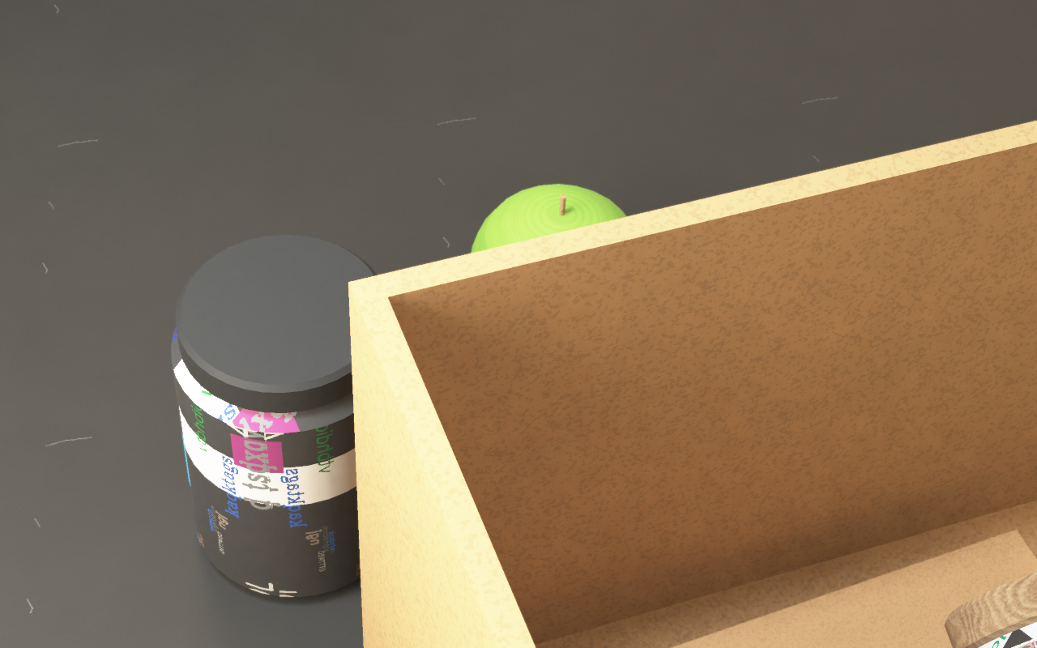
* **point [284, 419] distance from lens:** 69.9 cm
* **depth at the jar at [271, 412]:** 69.6 cm
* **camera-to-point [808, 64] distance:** 100.2 cm
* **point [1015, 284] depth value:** 70.2 cm
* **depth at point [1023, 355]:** 73.7 cm
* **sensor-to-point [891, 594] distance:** 76.2 cm
